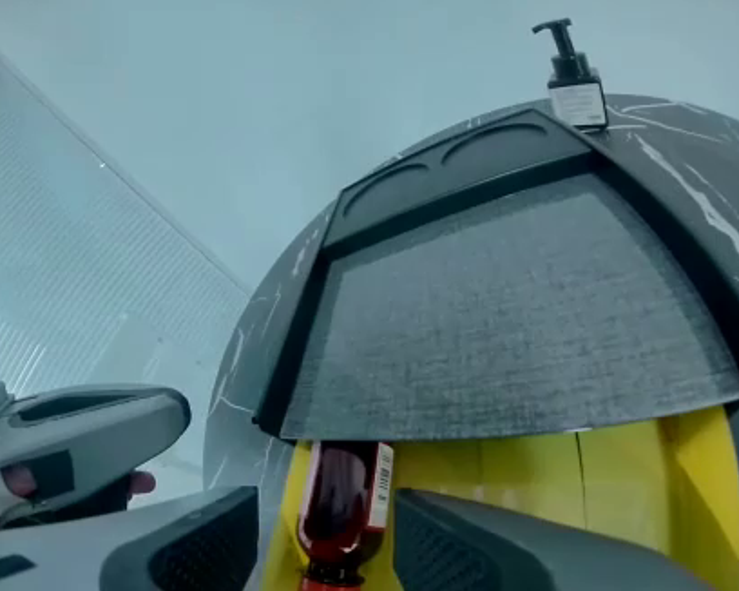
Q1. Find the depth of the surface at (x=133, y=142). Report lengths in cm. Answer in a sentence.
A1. I'd say 70.3 centimetres.

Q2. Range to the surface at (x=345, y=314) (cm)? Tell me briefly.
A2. About 17.3 centimetres.

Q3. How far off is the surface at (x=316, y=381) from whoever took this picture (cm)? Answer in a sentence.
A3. It's 14.6 centimetres away.

